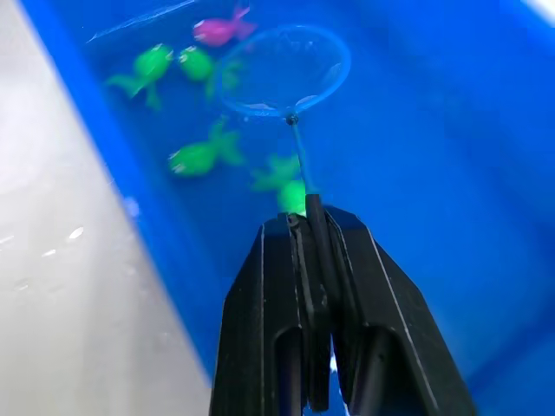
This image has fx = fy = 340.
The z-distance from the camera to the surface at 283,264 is seven centimetres.
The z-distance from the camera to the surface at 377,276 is six centimetres.
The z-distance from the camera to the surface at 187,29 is nineteen centimetres.
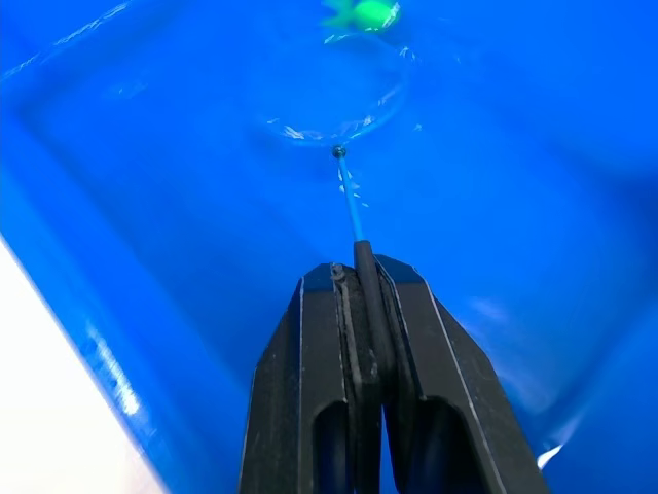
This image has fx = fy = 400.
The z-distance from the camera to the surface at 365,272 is eight centimetres.
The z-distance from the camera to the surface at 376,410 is six centimetres.
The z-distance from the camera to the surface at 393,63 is eighteen centimetres.
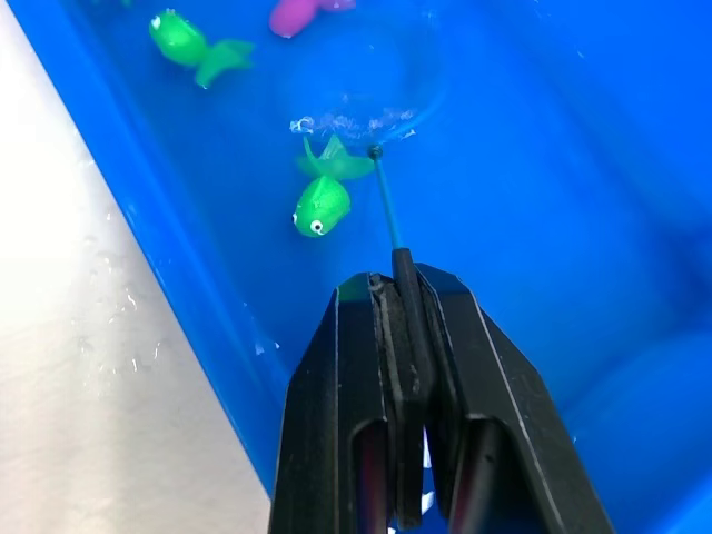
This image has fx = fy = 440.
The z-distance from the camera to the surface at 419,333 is seven centimetres.
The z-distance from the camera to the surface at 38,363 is sixteen centimetres.
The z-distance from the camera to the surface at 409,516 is seven centimetres.
